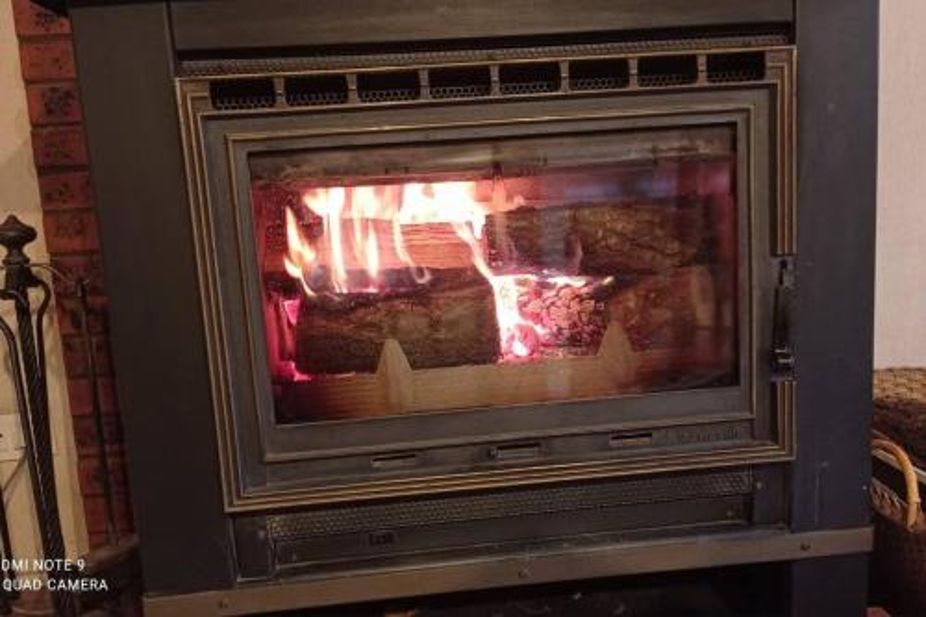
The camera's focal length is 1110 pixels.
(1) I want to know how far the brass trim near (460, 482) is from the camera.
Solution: The depth of the brass trim near (460, 482) is 130.3 cm.
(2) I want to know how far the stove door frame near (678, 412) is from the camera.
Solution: The depth of the stove door frame near (678, 412) is 133.4 cm.
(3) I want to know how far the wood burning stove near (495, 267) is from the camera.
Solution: The depth of the wood burning stove near (495, 267) is 134.2 cm.
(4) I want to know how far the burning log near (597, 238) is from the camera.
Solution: The depth of the burning log near (597, 238) is 134.0 cm.
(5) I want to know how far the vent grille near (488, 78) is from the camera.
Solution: The depth of the vent grille near (488, 78) is 126.7 cm.
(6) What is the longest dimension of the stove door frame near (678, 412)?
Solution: Tip to tip, the stove door frame near (678, 412) measures about 65.8 cm.
